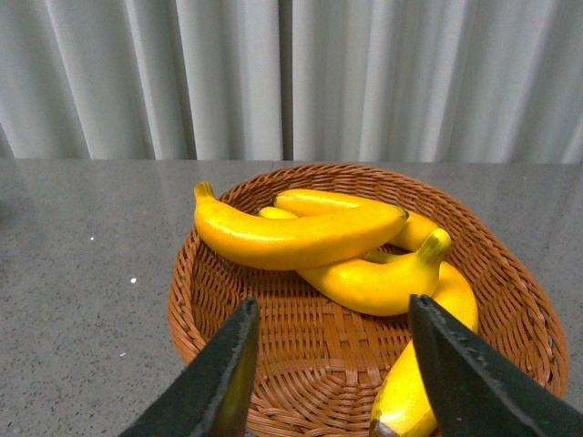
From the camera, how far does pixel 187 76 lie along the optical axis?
1.889 ft

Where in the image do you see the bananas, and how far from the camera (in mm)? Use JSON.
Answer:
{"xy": [296, 235], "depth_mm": 286}

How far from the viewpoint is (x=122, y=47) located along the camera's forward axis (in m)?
0.579

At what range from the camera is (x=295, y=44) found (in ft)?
1.780

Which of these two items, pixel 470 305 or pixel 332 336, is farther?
pixel 332 336

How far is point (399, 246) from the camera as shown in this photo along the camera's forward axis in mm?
362

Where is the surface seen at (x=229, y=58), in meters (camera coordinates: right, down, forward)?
(-0.101, -0.264, 0.580)

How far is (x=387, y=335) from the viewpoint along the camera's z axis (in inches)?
11.09

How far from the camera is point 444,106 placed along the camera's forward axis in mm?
587

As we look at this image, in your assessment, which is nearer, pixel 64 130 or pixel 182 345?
pixel 182 345

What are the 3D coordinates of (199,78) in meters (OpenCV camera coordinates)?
(-0.145, -0.228, 0.571)

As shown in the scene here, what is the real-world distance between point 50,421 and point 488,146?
2.276 ft

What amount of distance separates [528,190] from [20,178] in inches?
30.82

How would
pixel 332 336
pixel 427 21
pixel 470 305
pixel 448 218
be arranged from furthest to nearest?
pixel 427 21, pixel 448 218, pixel 332 336, pixel 470 305

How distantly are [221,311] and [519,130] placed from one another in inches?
23.15

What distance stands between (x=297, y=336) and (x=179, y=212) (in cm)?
26.3

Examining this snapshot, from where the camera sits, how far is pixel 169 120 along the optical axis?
2.034 feet

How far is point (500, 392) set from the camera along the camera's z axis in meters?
0.063
